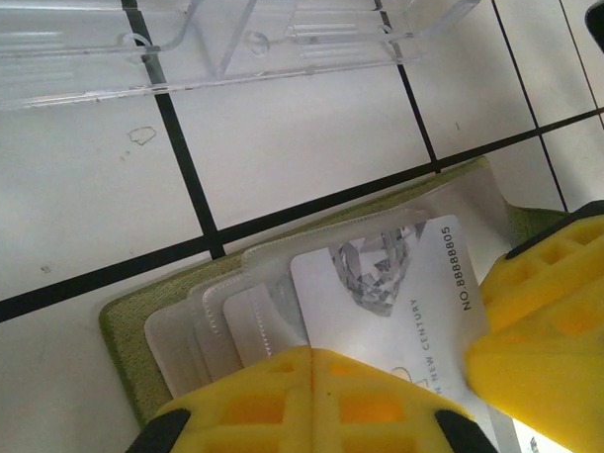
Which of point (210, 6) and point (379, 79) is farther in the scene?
point (379, 79)

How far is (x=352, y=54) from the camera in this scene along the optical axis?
0.142 meters

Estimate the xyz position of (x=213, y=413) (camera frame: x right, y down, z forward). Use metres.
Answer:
(-0.014, 0.031, 0.063)

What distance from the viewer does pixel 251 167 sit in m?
0.111

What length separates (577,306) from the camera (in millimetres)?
96

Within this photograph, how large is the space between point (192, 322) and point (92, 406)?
0.026m

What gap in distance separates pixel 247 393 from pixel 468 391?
72 mm

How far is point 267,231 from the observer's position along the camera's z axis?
0.360 ft

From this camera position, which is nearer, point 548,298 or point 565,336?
point 565,336

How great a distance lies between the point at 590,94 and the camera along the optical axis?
268 millimetres

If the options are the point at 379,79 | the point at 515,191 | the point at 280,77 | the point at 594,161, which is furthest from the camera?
the point at 594,161

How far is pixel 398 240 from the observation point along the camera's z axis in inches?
4.13

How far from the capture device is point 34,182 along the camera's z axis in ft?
0.267

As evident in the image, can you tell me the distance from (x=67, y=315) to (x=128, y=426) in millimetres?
27

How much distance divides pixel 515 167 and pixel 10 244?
203 mm

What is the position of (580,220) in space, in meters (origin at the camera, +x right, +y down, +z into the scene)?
(0.091, -0.002, 0.126)

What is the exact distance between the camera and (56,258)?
0.266 ft

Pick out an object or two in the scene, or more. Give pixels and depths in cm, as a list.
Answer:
- open wallet (122, 325): 8.5 cm
